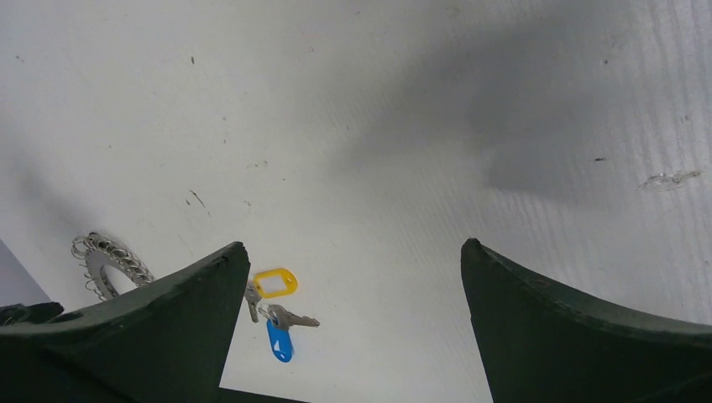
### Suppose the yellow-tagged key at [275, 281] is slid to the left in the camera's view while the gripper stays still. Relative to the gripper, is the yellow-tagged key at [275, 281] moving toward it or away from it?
away from it

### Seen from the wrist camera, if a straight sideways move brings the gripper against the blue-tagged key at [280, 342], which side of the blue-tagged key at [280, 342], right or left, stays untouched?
left

